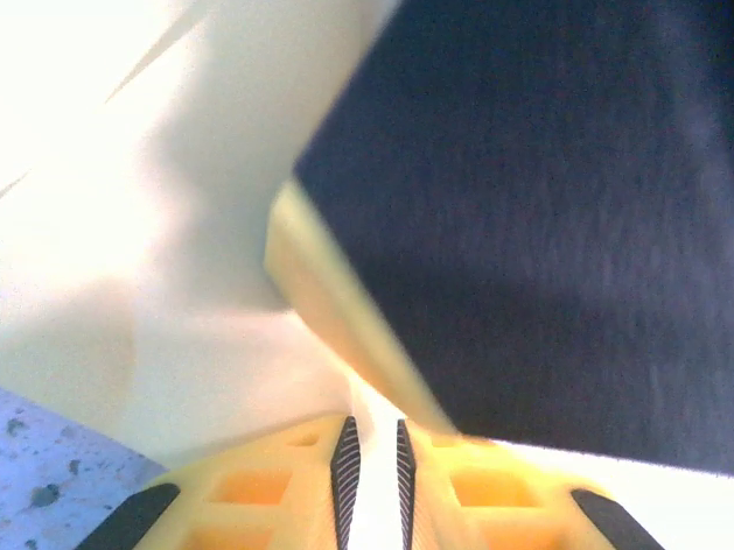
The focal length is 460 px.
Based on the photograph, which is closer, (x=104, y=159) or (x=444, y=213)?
(x=444, y=213)

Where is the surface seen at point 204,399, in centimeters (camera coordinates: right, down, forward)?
(-2.8, 2.2, 7.9)

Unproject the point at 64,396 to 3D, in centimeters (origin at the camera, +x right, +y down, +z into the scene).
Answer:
(-4.6, 1.9, 6.9)

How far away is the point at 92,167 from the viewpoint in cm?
6.7

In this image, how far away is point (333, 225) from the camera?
4.3 centimetres

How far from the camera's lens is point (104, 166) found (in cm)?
6.7

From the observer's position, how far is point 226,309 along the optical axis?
0.079 m

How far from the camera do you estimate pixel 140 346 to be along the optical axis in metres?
0.073

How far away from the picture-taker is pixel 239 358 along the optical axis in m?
0.081

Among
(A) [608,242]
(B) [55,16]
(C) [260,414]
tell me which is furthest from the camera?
(C) [260,414]

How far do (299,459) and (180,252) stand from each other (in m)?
0.038

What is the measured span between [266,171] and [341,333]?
0.119ft

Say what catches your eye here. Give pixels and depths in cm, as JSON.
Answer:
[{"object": "paper", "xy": [170, 227], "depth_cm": 7.3}]

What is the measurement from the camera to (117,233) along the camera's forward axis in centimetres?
6.9

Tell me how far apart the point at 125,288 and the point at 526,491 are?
66 millimetres

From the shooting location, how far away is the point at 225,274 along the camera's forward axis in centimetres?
7.8

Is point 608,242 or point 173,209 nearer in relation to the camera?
point 608,242
